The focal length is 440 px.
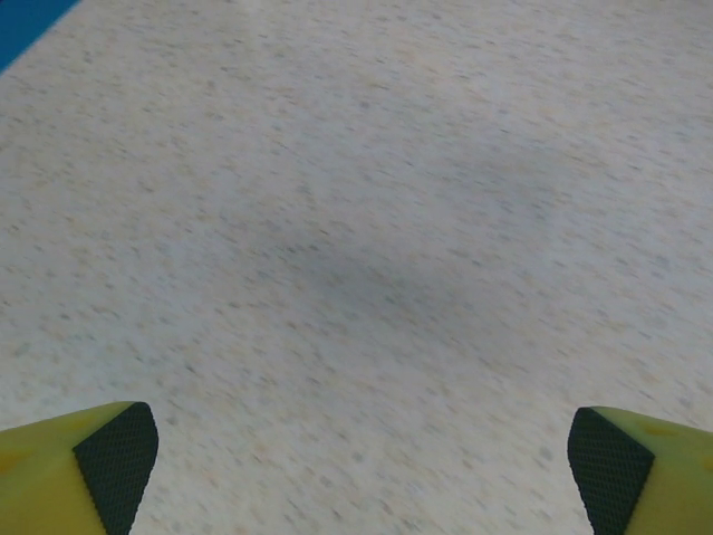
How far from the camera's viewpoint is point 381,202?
0.27 metres

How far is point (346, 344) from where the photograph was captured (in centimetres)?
23.2

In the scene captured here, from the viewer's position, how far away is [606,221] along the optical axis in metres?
0.27

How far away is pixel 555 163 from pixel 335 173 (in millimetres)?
146

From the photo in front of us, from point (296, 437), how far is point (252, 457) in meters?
0.02

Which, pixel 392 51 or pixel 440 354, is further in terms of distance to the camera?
pixel 392 51

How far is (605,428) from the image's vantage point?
0.08 metres

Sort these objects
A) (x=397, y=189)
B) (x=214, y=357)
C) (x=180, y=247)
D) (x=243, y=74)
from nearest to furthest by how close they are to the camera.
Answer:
1. (x=214, y=357)
2. (x=180, y=247)
3. (x=397, y=189)
4. (x=243, y=74)

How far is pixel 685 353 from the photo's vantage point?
0.796 ft

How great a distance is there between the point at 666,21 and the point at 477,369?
1.091 feet

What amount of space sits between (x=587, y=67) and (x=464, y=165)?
0.14m

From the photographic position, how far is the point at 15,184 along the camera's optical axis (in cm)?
25.4

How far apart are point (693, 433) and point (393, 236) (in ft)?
0.63

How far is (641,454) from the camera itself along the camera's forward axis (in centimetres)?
7.1

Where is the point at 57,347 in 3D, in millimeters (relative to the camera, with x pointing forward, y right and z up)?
(221, -154, -41)

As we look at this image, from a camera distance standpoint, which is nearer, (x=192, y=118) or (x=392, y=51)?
(x=192, y=118)

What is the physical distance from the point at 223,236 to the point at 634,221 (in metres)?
0.25

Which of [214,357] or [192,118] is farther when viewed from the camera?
[192,118]

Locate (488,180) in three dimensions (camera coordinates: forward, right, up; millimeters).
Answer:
(277, 84, 56)

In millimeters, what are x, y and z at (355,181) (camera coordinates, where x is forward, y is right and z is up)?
(270, -1, 53)

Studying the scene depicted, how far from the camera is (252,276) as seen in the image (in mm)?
243

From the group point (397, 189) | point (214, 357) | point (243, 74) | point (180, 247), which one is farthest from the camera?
point (243, 74)

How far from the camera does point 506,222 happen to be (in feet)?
0.87
